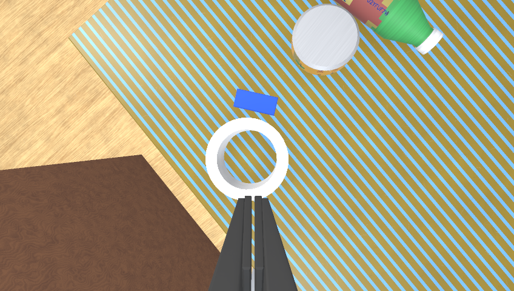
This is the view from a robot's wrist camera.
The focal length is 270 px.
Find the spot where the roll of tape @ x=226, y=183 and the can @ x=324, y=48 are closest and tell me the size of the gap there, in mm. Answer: ~90 mm
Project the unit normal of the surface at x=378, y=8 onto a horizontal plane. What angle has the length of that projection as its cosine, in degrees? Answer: ~52°
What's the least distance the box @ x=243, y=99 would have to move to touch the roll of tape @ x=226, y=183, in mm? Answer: ~12 mm
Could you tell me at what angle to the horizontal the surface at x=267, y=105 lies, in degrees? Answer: ~0°
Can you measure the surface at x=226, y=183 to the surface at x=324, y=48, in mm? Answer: ~210 mm
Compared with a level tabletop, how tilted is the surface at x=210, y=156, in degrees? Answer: ~0°
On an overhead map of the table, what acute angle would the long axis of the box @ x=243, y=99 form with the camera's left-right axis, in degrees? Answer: ~13°
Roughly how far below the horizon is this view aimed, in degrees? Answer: ~86°
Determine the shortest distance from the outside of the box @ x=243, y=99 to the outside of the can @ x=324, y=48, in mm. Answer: ~52 mm
